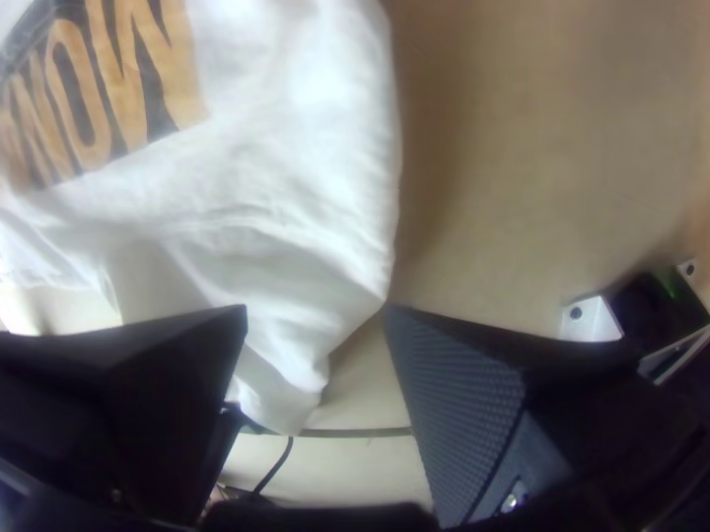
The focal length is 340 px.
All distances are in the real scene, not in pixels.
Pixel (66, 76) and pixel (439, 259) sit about 9.7 inches from each other.
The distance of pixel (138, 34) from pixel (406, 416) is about 12.2 inches.
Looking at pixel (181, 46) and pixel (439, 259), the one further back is pixel (439, 259).
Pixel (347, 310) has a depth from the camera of 6.4 inches.
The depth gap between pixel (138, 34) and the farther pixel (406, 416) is 5.4 inches.
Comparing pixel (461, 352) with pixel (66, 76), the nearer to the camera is pixel (461, 352).
